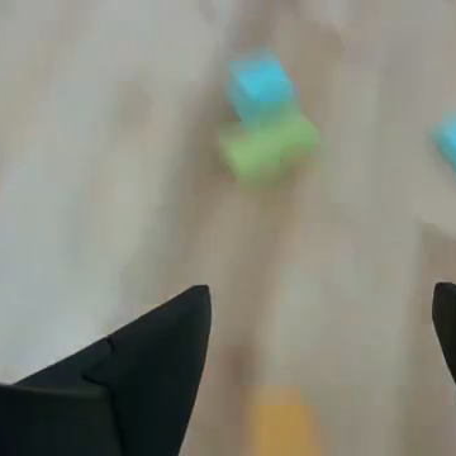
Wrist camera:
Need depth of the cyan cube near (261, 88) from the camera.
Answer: 256 mm
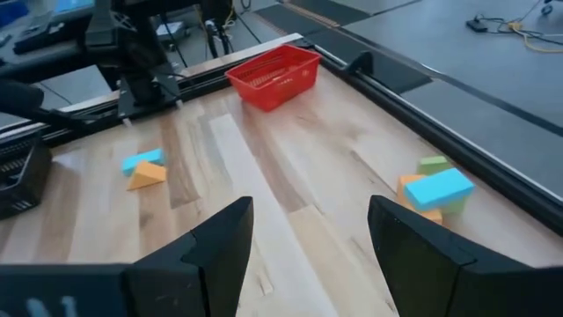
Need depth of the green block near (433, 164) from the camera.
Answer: 331 mm
